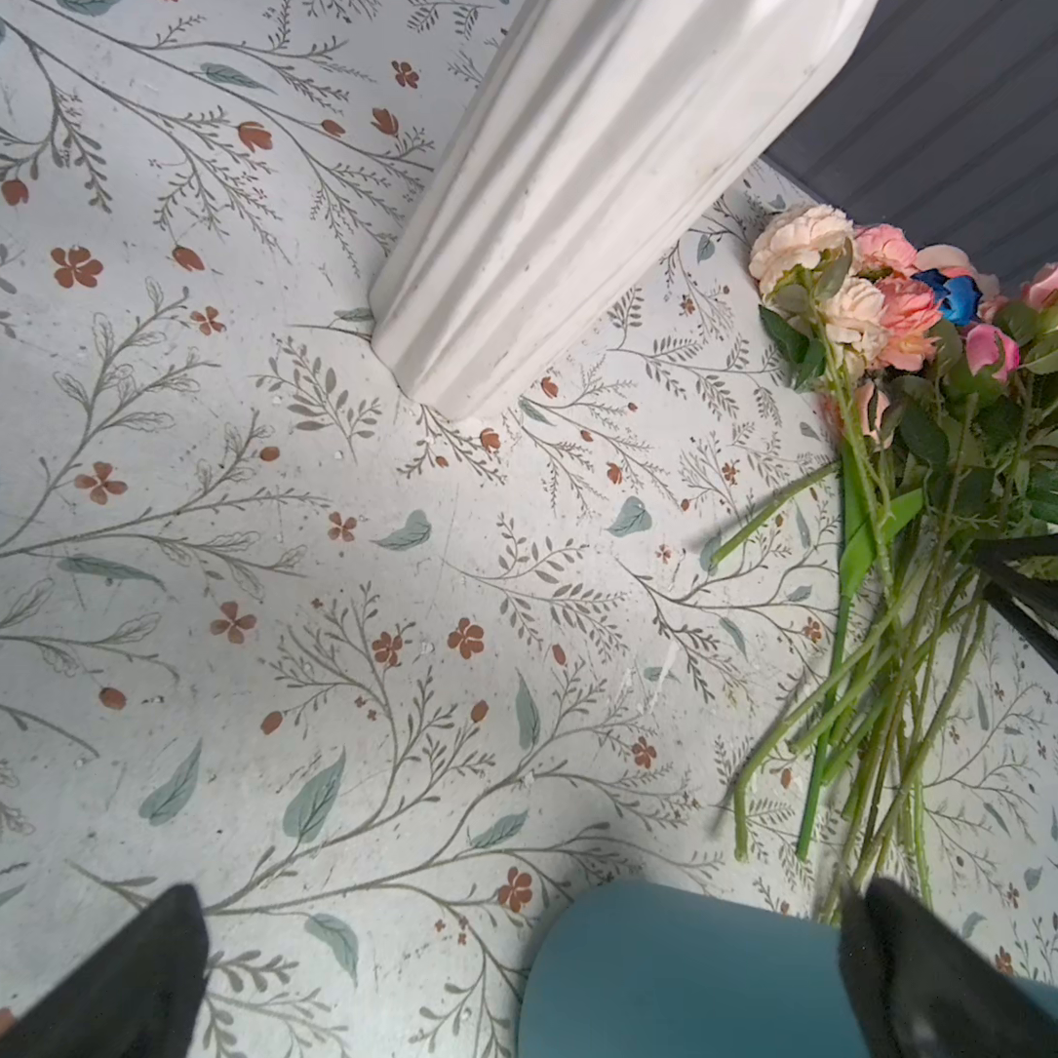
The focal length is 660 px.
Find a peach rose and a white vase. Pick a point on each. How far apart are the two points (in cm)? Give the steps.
Peach rose: pixel (803, 232), depth ≈ 45.0 cm
White vase: pixel (660, 61), depth ≈ 16.8 cm
Gap in the image plane ≈ 17.7 cm
Depth gap = 45.0 − 16.8 = 28.2 cm
Straight-line distance = √(gap in the image plane² + depth gap²) = √(17.7² + 28.2²) = 33.3 cm
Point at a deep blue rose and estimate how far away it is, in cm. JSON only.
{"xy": [960, 293], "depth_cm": 53.0}
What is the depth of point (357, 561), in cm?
26.8
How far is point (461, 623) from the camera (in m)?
0.284
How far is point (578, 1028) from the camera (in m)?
0.217
